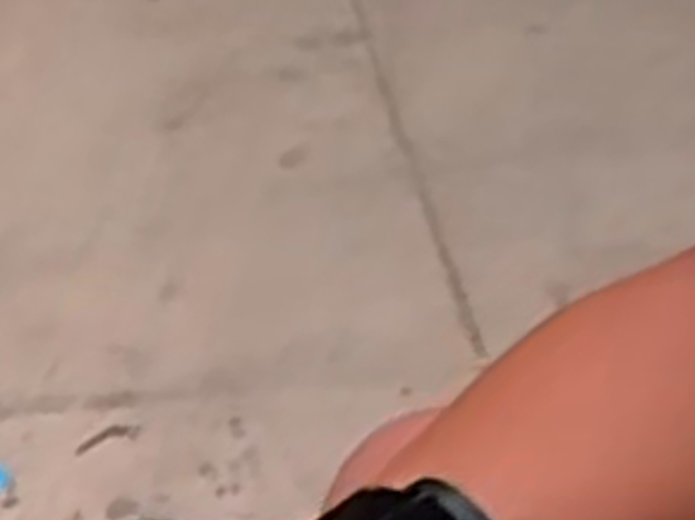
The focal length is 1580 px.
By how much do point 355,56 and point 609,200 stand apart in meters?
0.274

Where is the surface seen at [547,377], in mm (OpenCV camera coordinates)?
(58, 34, 461)

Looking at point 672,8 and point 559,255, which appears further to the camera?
point 672,8

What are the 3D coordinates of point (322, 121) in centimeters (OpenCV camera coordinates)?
(-2.1, -11.9, 134.3)

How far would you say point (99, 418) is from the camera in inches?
45.43

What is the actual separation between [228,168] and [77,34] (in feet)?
0.748

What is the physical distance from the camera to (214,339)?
119.6 centimetres

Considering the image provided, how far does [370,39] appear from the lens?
1406 millimetres

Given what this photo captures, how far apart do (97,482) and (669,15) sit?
66.7 cm

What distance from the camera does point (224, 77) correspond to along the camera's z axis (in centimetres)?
137.8

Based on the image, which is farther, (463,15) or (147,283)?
(463,15)

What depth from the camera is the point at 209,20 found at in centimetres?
142.8

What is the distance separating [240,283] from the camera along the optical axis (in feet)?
4.040

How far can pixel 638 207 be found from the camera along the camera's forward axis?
49.88 inches

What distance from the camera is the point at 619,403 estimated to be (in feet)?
1.477

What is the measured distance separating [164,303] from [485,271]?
25.2 cm

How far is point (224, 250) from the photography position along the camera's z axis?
49.17 inches

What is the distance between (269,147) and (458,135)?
0.161m

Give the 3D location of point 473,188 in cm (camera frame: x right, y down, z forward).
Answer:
(10.4, -5.9, 129.5)

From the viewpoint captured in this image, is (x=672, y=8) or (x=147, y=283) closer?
(x=147, y=283)
